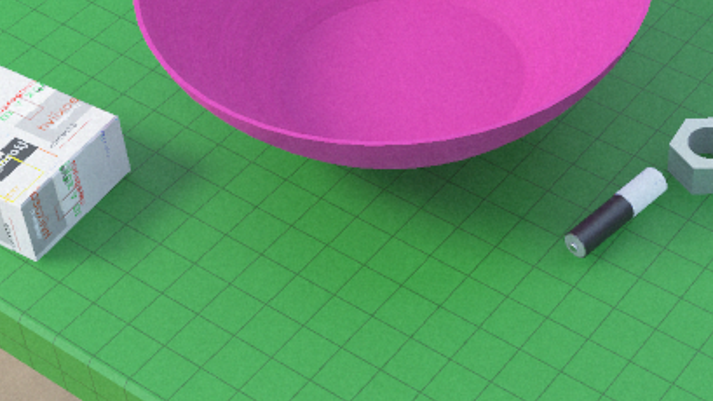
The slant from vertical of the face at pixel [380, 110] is 90 deg.
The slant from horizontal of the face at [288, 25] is 41 deg.
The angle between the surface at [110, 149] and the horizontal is 90 deg.
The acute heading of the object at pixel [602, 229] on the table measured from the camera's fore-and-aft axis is 51 deg.
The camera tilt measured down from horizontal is 46 deg.
